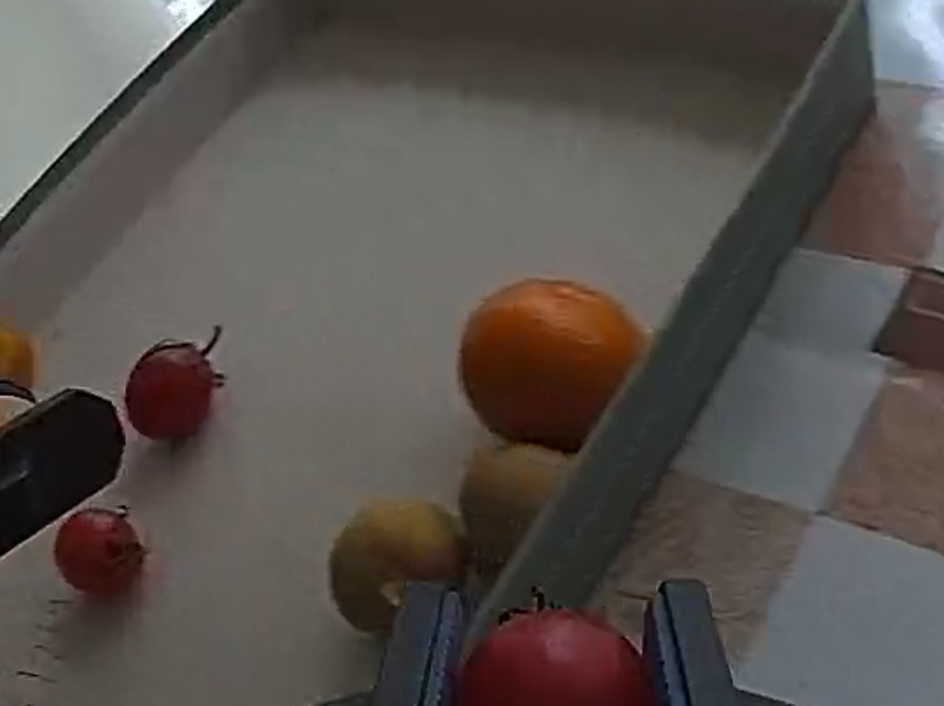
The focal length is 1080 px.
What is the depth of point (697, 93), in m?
0.283
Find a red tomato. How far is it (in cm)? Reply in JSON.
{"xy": [557, 687], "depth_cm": 10.2}
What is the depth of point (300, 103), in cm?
33.8
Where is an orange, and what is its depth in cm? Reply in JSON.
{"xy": [548, 349], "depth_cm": 20.2}
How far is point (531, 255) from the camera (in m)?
0.264
